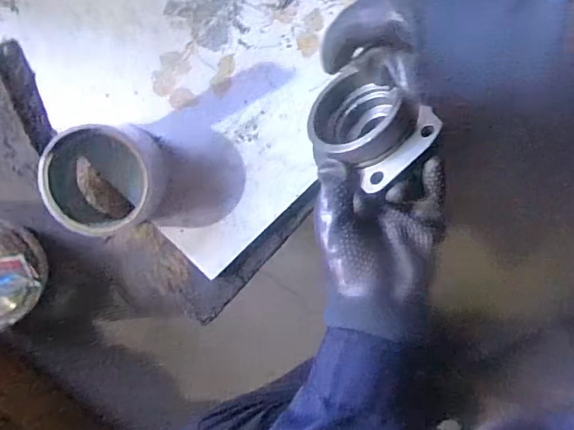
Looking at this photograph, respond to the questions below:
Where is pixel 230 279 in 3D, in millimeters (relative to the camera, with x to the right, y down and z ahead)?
(-51, 60, 489)

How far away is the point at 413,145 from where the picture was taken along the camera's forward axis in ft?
1.150

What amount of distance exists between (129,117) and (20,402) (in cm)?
50.6

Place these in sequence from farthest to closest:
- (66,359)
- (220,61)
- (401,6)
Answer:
(66,359), (220,61), (401,6)

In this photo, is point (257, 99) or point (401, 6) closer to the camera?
point (401, 6)

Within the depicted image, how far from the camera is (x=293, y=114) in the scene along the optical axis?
45.4cm

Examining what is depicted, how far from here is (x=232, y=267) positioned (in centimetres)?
48.2

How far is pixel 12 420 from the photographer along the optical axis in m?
0.756

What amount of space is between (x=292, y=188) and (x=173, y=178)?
0.107 m

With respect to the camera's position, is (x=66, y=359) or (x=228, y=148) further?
(x=66, y=359)

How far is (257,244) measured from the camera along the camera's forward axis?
48.0 centimetres

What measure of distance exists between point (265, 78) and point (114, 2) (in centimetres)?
14.3

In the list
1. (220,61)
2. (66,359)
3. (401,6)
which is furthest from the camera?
(66,359)

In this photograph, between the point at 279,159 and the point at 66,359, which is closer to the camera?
the point at 279,159

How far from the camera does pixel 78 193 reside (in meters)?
0.473

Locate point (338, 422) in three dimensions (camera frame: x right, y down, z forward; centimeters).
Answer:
(3.5, 13.6, 33.8)

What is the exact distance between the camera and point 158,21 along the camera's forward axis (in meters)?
0.445

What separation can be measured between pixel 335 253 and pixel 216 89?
0.639ft

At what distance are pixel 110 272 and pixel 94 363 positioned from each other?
0.132 m

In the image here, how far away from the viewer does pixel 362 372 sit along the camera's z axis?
0.341m

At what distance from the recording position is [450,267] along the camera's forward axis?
73.2 cm

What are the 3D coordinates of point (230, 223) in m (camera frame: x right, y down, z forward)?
(-0.050, 0.007, 0.473)

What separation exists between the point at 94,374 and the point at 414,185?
633 mm
